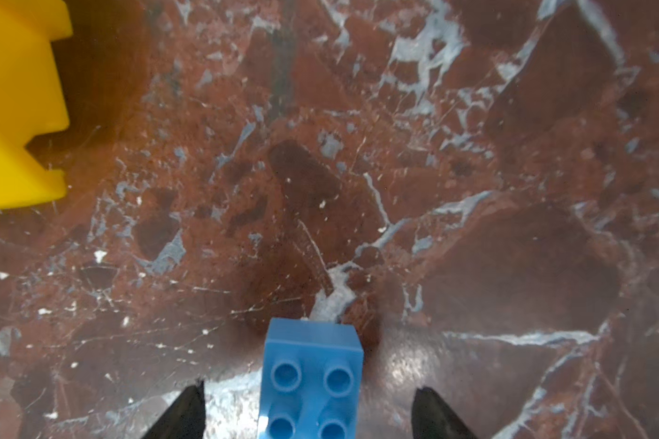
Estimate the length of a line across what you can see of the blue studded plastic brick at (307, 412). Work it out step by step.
Actual size ≈ 3.1 cm
Edges: (260, 408), (356, 417)
Apparent size = sqrt((356 - 260)^2 + (417 - 408)^2) = 96 px
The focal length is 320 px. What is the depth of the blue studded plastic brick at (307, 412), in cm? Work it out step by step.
Depth = focal length * actual size / apparent size = 320 * 3.1 / 96 = 10.3 cm
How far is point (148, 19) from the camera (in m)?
0.112
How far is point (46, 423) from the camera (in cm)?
12.2
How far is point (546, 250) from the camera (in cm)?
11.7
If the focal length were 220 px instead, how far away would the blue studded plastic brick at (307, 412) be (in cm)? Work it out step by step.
Depth = focal length * actual size / apparent size = 220 * 3.1 / 96 = 7.1 cm
